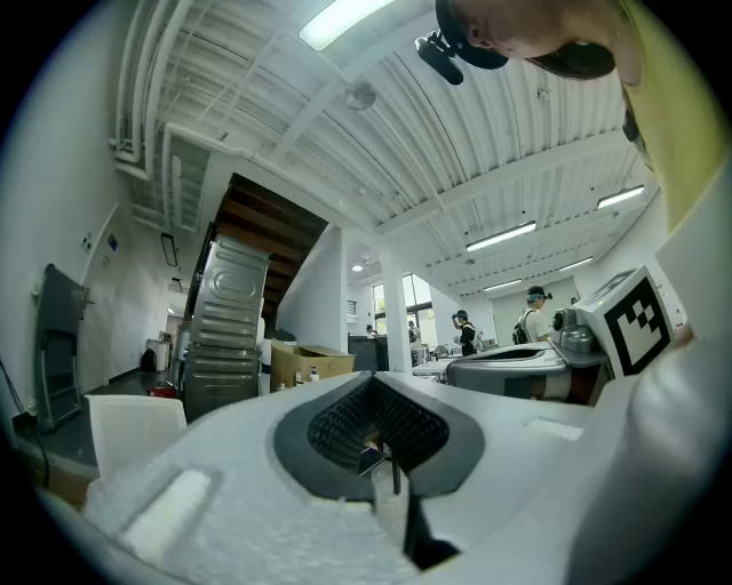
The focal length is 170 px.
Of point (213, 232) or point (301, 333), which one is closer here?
point (213, 232)

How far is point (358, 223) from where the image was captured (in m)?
2.090

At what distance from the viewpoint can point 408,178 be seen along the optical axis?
1730 millimetres

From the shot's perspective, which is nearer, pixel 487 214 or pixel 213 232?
pixel 213 232

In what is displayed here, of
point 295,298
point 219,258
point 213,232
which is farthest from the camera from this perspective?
point 295,298

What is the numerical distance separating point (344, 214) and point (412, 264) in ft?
6.052

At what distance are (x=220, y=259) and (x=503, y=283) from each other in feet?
19.716

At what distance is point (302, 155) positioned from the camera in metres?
1.364

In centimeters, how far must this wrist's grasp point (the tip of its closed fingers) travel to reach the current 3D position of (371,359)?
216.4

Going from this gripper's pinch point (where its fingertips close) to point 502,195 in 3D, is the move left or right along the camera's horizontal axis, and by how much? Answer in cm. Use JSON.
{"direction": "right", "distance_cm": 179.9}

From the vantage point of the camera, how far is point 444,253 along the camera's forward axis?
336.2 cm

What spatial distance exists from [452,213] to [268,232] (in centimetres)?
249.1

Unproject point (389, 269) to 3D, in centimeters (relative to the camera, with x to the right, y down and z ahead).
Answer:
(29.7, -31.8, 258.7)

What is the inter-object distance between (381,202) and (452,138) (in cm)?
109.4

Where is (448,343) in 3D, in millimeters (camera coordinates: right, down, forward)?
(2479, 1681, 5014)

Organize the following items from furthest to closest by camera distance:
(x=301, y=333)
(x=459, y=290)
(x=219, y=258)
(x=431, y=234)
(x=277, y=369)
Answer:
1. (x=459, y=290)
2. (x=431, y=234)
3. (x=301, y=333)
4. (x=277, y=369)
5. (x=219, y=258)

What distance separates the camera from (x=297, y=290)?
250.7 centimetres

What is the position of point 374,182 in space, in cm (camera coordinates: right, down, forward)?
(5.3, -121.6, 175.7)

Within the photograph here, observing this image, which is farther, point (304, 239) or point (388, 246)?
point (388, 246)

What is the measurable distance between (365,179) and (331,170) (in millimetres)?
387

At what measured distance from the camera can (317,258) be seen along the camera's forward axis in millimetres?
2353

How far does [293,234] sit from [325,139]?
3.911 feet

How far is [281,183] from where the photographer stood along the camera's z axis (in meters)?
1.393

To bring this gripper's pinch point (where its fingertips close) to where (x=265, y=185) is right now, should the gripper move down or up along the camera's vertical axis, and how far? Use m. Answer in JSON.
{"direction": "up", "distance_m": 1.068}

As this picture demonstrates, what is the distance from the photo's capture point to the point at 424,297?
517.1 cm

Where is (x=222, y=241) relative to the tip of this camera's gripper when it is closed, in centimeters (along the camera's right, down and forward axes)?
(-112.8, -42.2, 94.4)

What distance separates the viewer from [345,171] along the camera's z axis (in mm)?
1610
